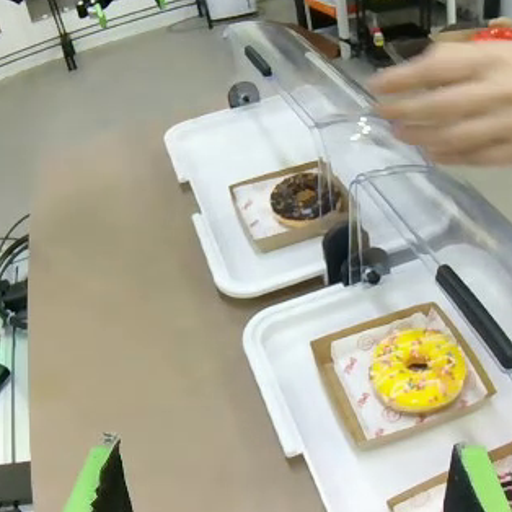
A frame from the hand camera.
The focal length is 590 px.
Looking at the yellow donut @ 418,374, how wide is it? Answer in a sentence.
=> I'd estimate 3.7 inches.
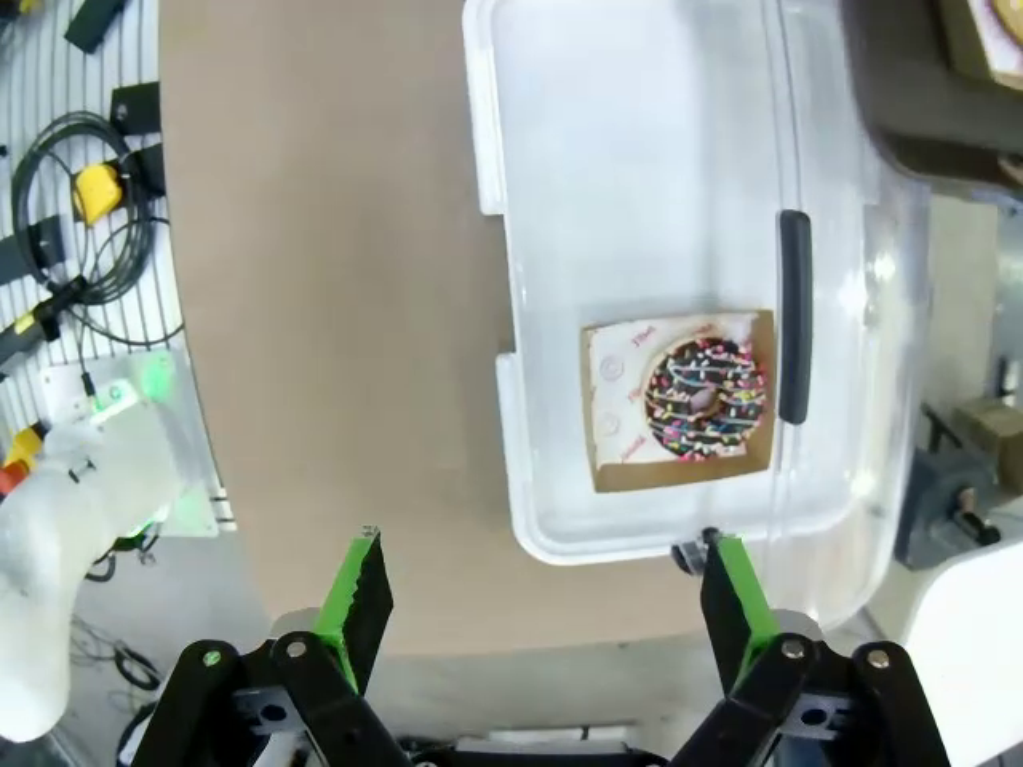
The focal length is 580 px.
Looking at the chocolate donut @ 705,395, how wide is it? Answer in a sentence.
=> I'd estimate 3.6 inches.
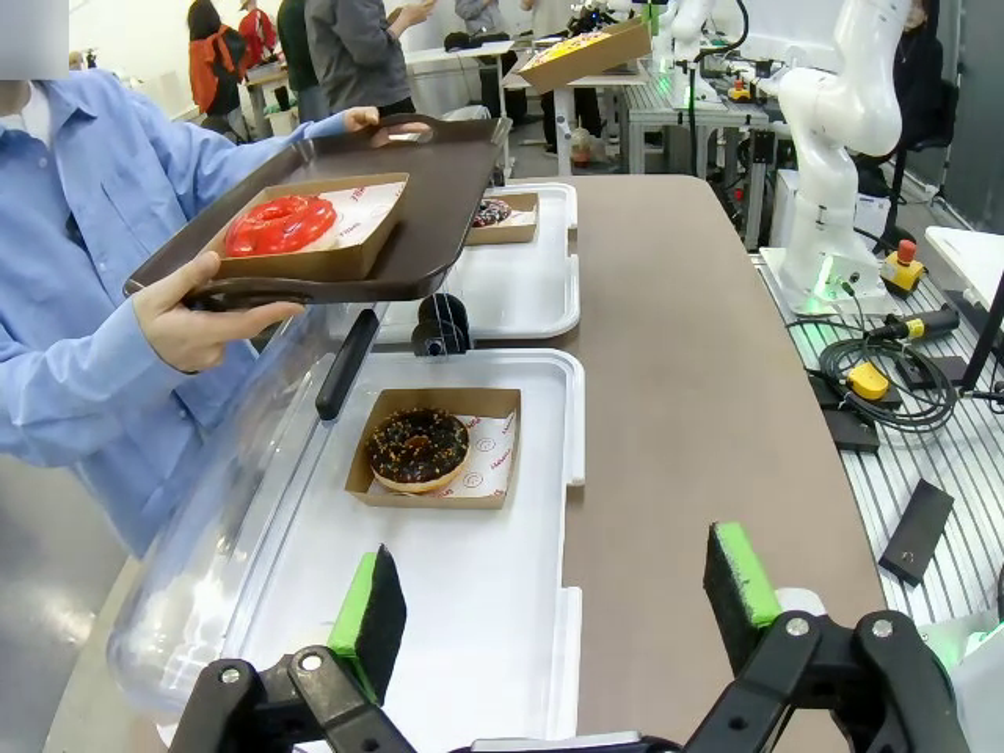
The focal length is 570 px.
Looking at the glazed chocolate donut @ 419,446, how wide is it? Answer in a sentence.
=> I'd estimate 3.6 inches.
